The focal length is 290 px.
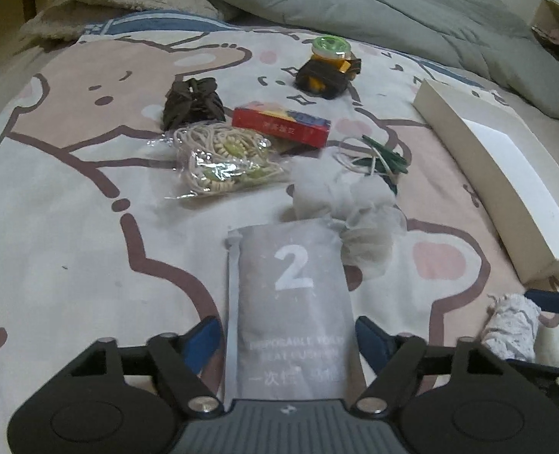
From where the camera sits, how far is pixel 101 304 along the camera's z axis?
0.486ft

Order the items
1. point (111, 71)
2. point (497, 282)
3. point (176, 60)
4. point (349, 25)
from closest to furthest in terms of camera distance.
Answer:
point (497, 282) → point (111, 71) → point (176, 60) → point (349, 25)

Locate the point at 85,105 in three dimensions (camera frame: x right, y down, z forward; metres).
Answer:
(-0.234, -0.153, 0.265)

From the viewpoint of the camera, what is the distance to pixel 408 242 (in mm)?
213

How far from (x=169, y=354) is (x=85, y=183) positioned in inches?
7.47

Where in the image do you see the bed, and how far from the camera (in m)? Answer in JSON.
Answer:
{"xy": [77, 225], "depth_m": 0.175}

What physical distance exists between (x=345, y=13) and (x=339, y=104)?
0.438 m

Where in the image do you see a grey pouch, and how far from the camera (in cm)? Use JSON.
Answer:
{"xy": [292, 304], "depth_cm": 13.6}

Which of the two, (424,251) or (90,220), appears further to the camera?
(424,251)

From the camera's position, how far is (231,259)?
17.0 centimetres

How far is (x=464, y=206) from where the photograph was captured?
0.257 meters

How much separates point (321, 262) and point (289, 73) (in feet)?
1.127

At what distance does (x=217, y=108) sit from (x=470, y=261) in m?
0.276

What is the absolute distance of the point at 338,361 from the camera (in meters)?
0.120

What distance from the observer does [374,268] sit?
0.196 m

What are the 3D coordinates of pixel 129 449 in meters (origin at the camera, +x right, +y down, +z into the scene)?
(-0.030, 0.043, 0.037)

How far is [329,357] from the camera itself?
0.120 m

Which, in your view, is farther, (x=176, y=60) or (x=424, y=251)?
(x=176, y=60)

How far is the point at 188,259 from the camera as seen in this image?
0.594ft
